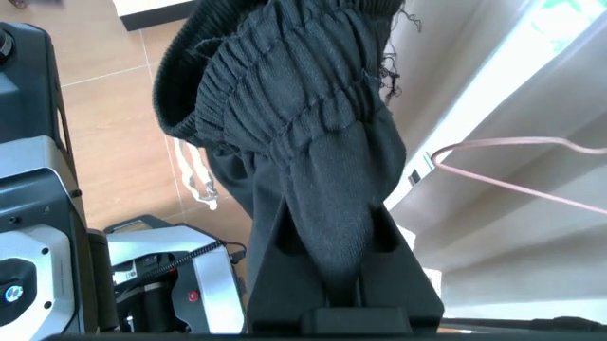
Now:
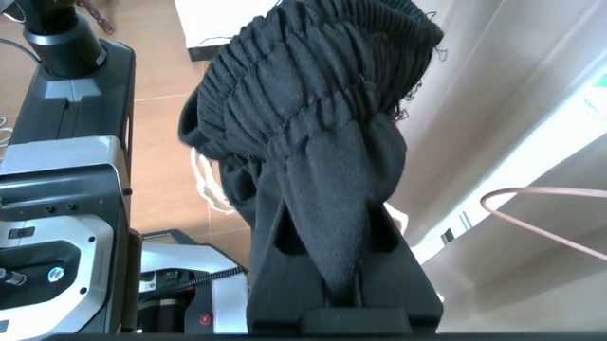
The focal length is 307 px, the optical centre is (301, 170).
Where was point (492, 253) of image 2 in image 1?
[455, 188]
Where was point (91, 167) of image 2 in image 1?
[26, 174]
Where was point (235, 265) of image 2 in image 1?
[214, 240]
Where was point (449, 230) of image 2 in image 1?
[415, 171]
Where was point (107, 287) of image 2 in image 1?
[74, 296]
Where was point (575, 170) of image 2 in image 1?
[521, 103]
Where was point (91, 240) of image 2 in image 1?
[45, 252]
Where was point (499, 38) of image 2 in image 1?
out of view
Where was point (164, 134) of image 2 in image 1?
[113, 116]
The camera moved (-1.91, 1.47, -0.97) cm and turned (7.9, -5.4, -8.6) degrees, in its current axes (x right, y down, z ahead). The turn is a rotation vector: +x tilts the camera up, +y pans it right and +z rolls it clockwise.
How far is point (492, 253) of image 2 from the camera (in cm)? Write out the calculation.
In image 1: (455, 188)
Lens distortion: small
Corrected for the turn = (455, 188) rotated by (-7.9, 5.4, 8.6) degrees = (489, 260)
Shift in y = 260 - 253 = 7 px, too small to triangulate
Depth ≈ 82.0 cm
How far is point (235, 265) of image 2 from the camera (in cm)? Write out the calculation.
In image 1: (214, 240)
Lens distortion: small
Corrected for the turn = (214, 240) rotated by (-7.9, 5.4, 8.6) degrees = (229, 272)
Shift in y = 272 - 265 = 7 px, too small to triangulate
Depth ≈ 97.6 cm
